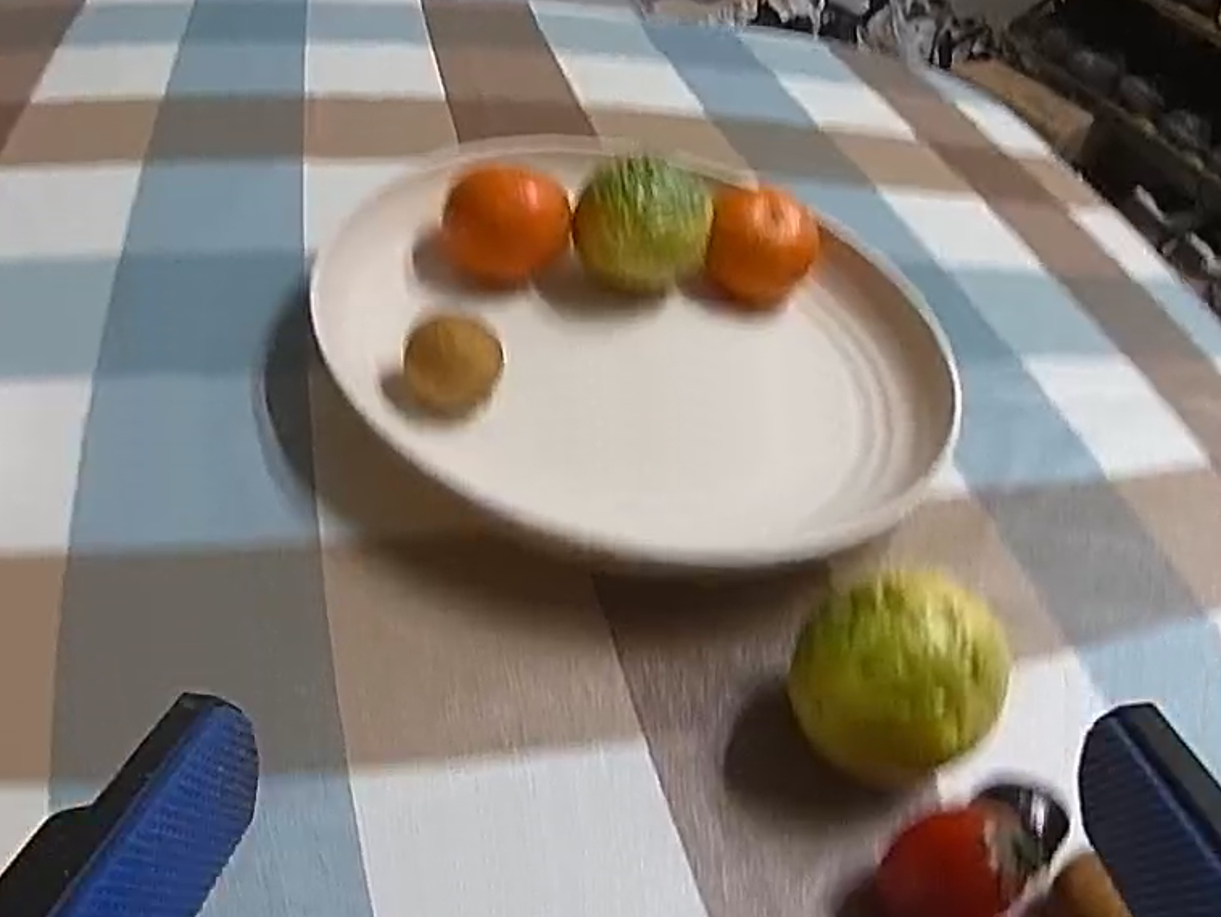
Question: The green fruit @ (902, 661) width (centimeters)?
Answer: About 5.4 cm

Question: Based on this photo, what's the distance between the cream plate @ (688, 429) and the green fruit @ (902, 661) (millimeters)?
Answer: About 129 mm

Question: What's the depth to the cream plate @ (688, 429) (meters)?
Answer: About 0.324 m

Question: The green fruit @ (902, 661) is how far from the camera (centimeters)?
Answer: About 21.4 cm

